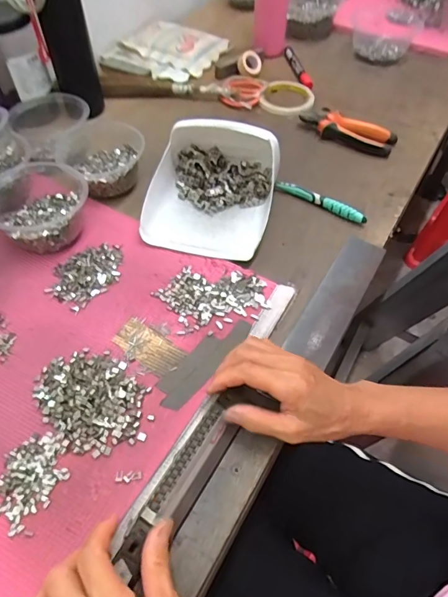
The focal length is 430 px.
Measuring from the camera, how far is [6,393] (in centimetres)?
40.8

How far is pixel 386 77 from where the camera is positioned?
2.609 feet

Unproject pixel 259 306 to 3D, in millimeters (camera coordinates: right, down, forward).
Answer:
(39, 8, 470)

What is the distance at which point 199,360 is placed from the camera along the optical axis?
43.2 centimetres

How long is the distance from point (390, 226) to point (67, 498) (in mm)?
485

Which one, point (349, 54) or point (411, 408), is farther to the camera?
point (349, 54)

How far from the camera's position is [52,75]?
66.3 centimetres

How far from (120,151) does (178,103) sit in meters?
0.20

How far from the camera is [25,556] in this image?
1.078ft

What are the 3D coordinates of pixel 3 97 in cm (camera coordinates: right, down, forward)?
(-32.5, -29.6, 63.2)

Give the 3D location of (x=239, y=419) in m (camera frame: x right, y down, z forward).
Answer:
(0.014, 0.104, 0.370)

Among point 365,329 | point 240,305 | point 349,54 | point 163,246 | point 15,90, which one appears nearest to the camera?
point 240,305

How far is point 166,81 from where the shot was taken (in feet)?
2.54

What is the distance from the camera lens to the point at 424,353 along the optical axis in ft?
2.07

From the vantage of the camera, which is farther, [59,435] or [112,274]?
[112,274]

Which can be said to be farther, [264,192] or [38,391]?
[264,192]

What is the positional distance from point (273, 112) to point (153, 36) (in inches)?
12.43

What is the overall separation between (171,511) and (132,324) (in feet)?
0.62

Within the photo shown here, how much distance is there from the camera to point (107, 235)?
529 millimetres

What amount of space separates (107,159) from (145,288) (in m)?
0.23

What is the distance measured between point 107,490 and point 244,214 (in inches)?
14.03

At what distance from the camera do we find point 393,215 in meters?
0.58

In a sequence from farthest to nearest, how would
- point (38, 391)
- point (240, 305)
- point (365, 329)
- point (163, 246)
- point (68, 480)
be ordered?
point (365, 329) > point (163, 246) > point (240, 305) > point (38, 391) > point (68, 480)
